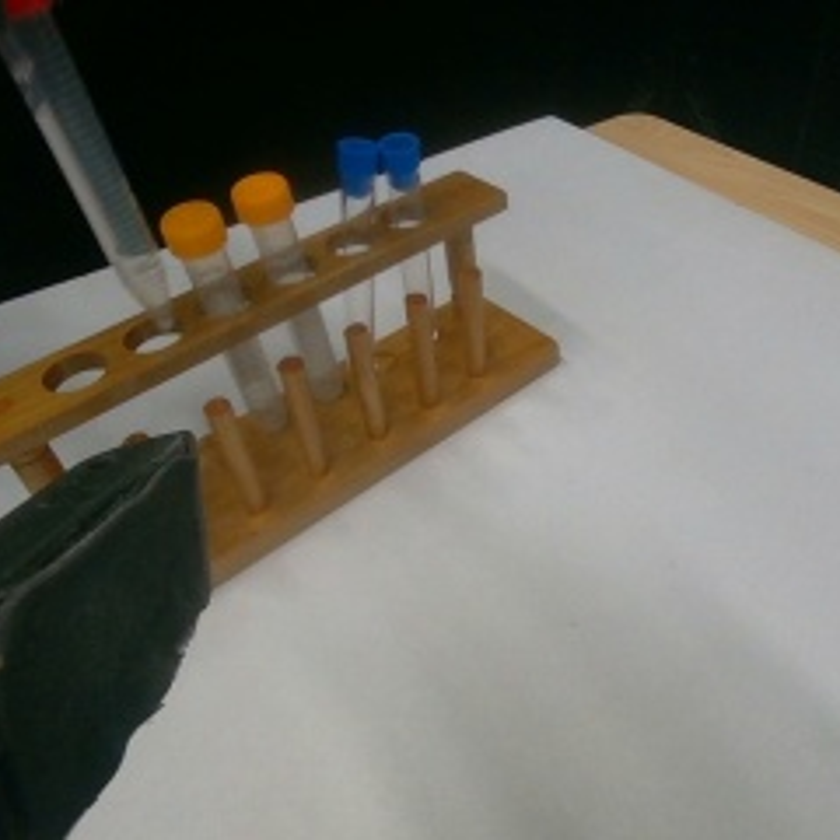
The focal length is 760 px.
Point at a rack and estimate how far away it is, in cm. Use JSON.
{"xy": [278, 477], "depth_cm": 32.4}
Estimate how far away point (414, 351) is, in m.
0.332
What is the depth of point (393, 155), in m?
0.305
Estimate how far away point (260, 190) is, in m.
0.277
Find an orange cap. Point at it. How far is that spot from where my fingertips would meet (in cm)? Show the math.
Where the fingertips would meet: pixel (555, 463), depth ≈ 11.2 cm
Orange cap: pixel (194, 236), depth ≈ 25.9 cm
Ahead = object depth − fingertip depth = 25.9 − 11.2 = 14.7 cm
Right of the fingertips ≈ -11.2 cm
Down from the fingertips ≈ -6.9 cm
Distance = √(ahead² + right² + down²) = √(14.7² + (-11.2)² + (-6.9)²) = 19.7 cm
